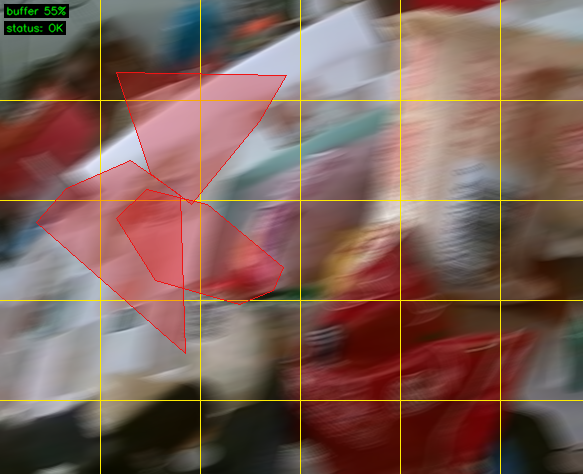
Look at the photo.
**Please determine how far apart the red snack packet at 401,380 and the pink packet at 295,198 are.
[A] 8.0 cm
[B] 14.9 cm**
[B]

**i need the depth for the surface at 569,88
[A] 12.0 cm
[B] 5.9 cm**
[A]

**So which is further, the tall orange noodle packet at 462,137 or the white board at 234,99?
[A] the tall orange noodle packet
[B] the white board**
[B]

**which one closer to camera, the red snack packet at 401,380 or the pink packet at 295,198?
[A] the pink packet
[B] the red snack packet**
[B]

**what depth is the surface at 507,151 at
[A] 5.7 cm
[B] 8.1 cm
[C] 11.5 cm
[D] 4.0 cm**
[C]

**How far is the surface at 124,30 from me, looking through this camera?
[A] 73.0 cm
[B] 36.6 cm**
[A]

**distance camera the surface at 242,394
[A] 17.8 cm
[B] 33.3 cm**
[A]

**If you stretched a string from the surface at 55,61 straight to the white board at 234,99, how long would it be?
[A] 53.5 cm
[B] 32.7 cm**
[A]

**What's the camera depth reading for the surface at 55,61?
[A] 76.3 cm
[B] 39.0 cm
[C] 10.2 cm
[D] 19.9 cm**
[A]

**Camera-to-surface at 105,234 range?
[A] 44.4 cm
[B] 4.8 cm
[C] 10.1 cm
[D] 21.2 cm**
[A]

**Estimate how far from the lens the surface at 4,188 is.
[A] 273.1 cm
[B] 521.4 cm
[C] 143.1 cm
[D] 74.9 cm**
[D]

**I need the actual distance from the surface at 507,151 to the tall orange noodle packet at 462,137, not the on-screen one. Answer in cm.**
1.3 cm

